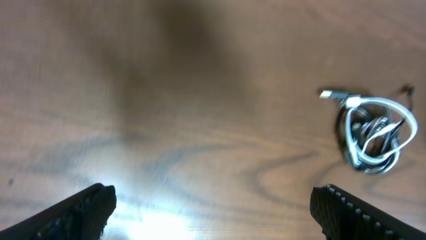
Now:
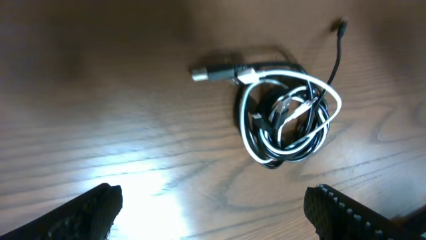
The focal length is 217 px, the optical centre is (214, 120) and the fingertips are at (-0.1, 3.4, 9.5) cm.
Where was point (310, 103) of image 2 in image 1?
[392, 127]
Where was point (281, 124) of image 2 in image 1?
[369, 138]
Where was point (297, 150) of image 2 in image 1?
[377, 162]
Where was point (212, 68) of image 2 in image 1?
[335, 89]
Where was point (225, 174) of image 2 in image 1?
[322, 166]
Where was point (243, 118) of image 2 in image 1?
[349, 124]
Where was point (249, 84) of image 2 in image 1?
[350, 107]
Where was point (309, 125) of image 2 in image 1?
[385, 148]
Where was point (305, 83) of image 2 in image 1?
[388, 115]
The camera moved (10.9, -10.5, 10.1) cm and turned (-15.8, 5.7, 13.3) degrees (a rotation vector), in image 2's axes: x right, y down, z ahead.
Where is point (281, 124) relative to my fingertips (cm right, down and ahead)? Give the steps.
In image 1: (369, 138)
Lens distortion: small
Without the rotation = (369, 138) rotated by (15.8, -5.7, -13.3) degrees = (337, 46)
Shift in y = 46 - 124 = -78 px
Pixels from centre = 46 - 120 = -74 px
Depth = (focal length · move down - pixels from centre · move ahead) / shift = (217 · (-10.5) - (-74) · 10.1) / (-78) = (-2278.5 - (-747.4)) / (-78) = -1531.1 / (-78) = 19.6 cm
Right of the camera = (x - centre x) · depth / focal length = (281 - 214) · 19.6 / 217 = 6.1 cm
Down from the camera = (y - centre y) · depth / focal length = (124 - 120) · 19.6 / 217 = 0.4 cm
From the fingertips = (right, down, depth) - fingertips = (6.1, 0.4, 19.6) - (-0.1, 3.4, 9.5) = (6.2, -3.0, 10.1) cm
Between the fingers? no
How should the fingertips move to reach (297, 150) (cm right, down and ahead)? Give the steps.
In image 1: (377, 162)
Lens distortion: small
Without the rotation = (377, 162) rotated by (15.8, -5.7, -13.3) degrees = (345, 67)
Shift in y = 67 - 150 = -83 px
Pixels from centre = 67 - 120 = -53 px
Depth = (focal length · move down - pixels from centre · move ahead) / shift = (217 · (-10.5) - (-53) · 10.1) / (-83) = (-2278.5 - (-535.3)) / (-83) = -1743.2 / (-83) = 21.0 cm
Right of the camera = (x - centre x) · depth / focal length = (297 - 214) · 21.0 / 217 = 8.0 cm
Down from the camera = (y - centre y) · depth / focal length = (150 - 120) · 21.0 / 217 = 2.9 cm
From the fingertips = (right, down, depth) - fingertips = (8.0, 2.9, 21.0) - (-0.1, 3.4, 9.5) = (8.1, -0.5, 11.5) cm
Between the fingers? no
